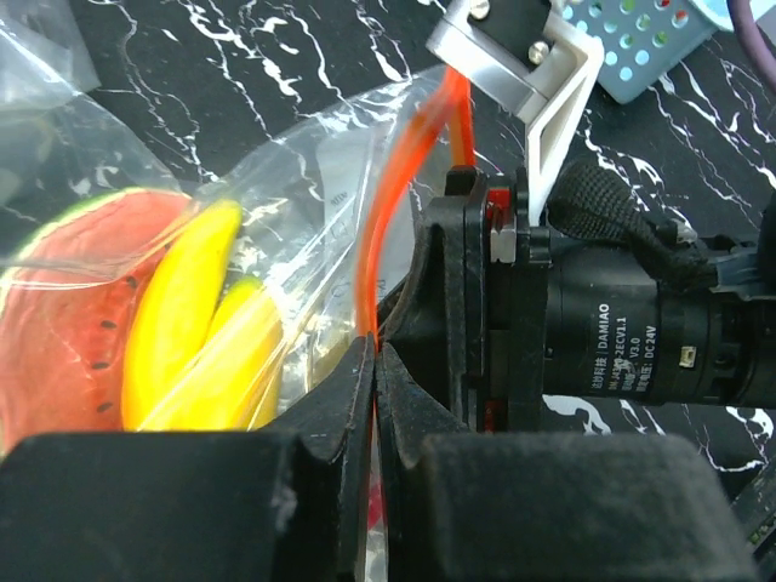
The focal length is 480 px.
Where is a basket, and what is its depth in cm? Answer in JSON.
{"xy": [648, 35], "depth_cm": 30.4}
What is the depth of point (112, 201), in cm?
21.9
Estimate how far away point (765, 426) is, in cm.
29.7
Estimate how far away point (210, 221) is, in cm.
23.5
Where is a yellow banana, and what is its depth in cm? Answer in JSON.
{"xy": [178, 302], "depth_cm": 20.7}
